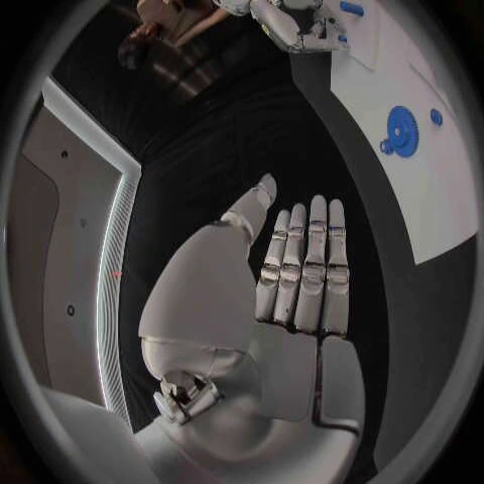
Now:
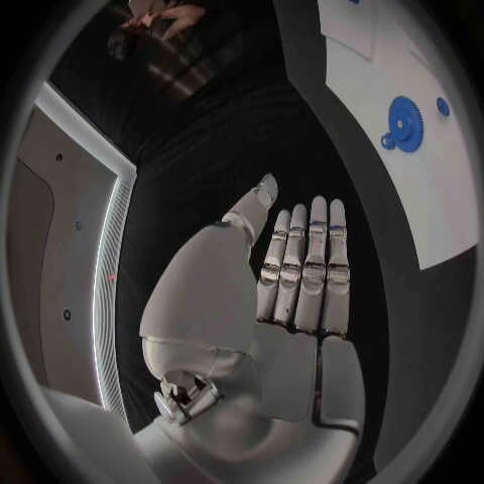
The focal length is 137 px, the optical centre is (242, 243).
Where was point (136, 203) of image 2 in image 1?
[141, 201]
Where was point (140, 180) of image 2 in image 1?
[145, 179]
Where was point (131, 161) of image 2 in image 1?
[136, 160]
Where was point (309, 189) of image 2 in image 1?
[309, 189]
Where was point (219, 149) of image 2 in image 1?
[224, 149]
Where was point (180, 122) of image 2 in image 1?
[186, 122]
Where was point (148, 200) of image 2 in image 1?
[153, 198]
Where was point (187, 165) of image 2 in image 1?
[192, 165]
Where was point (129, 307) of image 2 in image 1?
[133, 303]
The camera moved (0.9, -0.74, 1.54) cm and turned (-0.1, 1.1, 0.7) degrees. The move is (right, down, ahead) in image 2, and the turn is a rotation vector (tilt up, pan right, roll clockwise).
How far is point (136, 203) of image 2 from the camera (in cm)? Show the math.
In image 1: (141, 201)
Lens distortion: too large to triangulate
Depth by eye ≈ 129.8 cm
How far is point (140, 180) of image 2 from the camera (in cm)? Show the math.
In image 1: (145, 179)
Lens distortion: too large to triangulate
Depth by eye ≈ 141.1 cm
